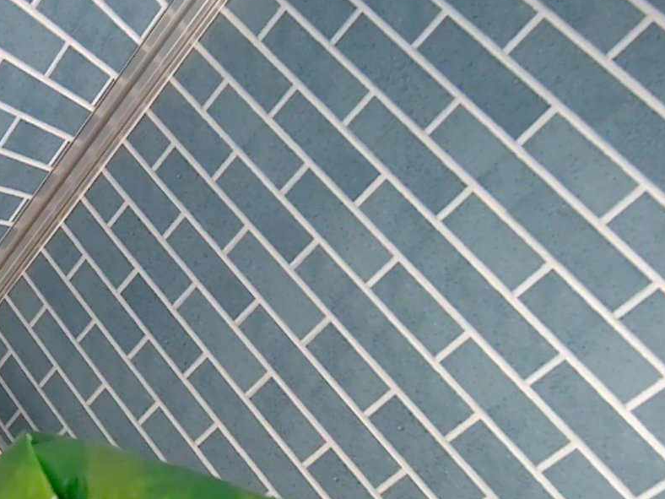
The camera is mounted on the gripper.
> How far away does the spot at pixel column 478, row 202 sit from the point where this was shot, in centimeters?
Looks like 59.3 cm.
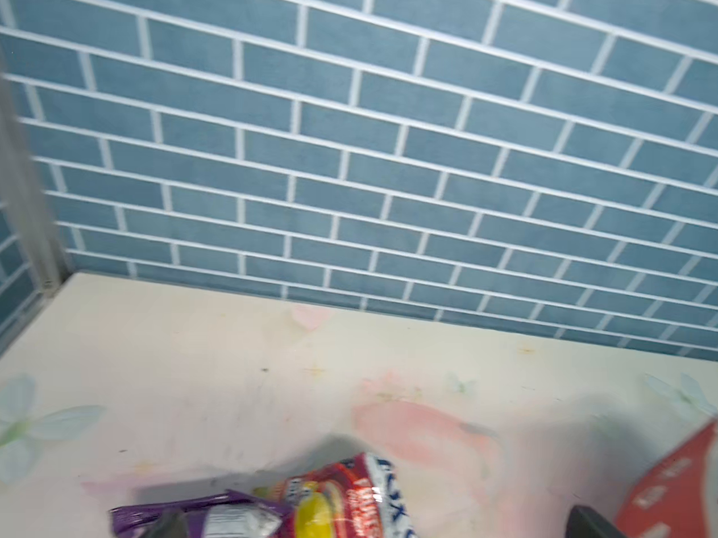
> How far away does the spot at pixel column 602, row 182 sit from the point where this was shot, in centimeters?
Looks like 49.0 cm.
